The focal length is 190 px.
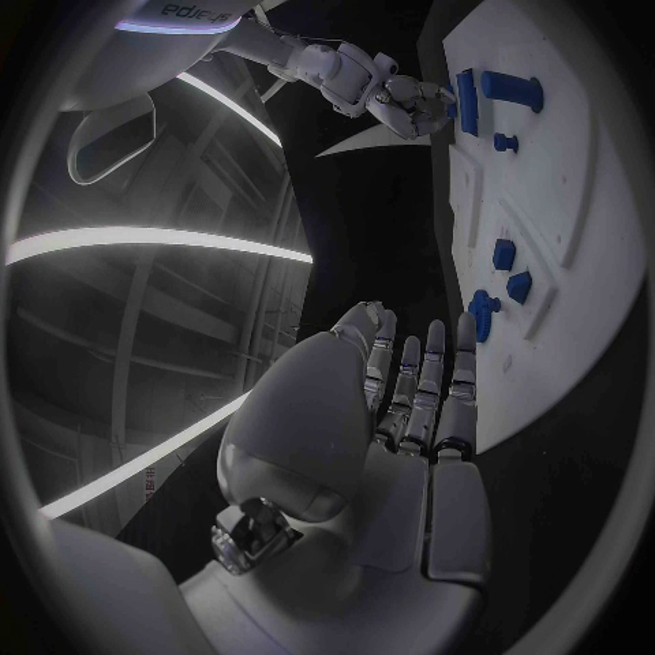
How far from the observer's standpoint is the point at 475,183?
0.15 metres

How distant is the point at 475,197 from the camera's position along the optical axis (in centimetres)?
16.0

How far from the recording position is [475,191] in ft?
0.51
